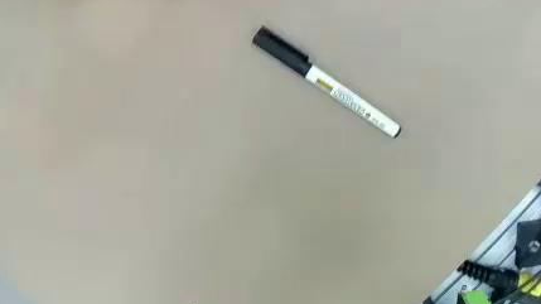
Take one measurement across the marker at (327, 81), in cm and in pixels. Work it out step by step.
Actual span ~ 14.1 cm
Endpoints: (256, 33), (400, 131)
Span in pixels = sqrt((400 - 256)**2 + (131 - 33)**2) = 174 px
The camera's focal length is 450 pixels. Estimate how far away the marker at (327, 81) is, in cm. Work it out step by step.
Distance = focal length * actual span / span in pixels = 450 * 14.1 / 174 = 36.5 cm
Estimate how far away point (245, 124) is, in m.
0.371
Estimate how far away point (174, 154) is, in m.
0.379
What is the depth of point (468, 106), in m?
0.365
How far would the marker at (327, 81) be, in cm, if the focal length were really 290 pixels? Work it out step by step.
Distance = focal length * actual span / span in pixels = 290 * 14.1 / 174 = 23.5 cm
